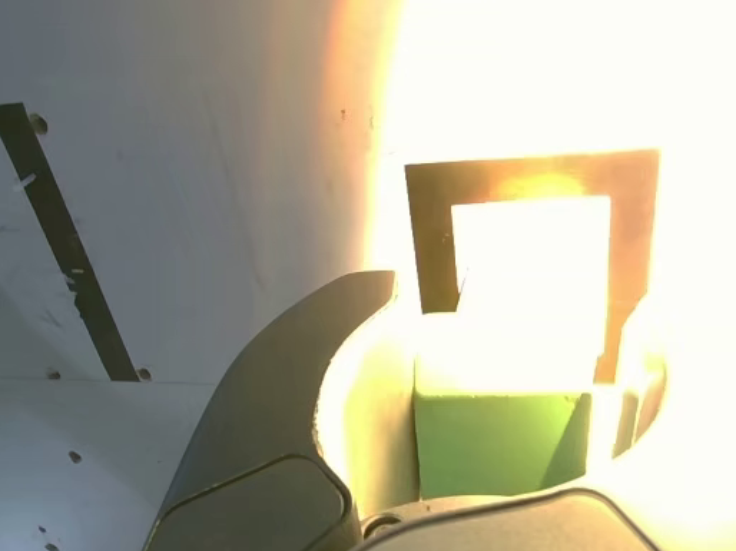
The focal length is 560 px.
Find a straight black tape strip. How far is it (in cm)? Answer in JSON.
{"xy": [10, 118], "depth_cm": 25.4}
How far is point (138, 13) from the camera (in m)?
0.22
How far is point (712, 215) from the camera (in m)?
0.21
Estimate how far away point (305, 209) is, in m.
0.24
